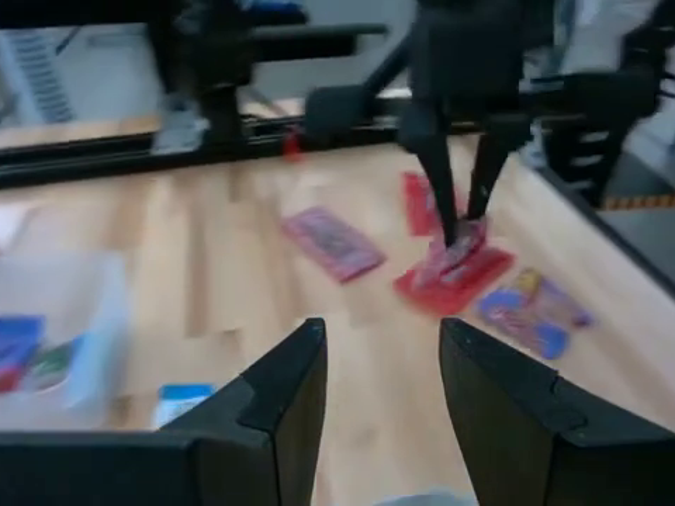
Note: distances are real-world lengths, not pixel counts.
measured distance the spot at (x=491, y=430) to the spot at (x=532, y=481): 0.013 meters.
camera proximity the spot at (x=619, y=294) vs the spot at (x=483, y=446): The spot at (x=483, y=446).
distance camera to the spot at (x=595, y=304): 0.380 meters.
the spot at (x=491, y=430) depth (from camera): 0.077 meters.
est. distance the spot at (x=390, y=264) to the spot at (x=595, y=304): 0.178 meters.
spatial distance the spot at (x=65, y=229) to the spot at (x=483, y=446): 0.504 meters.
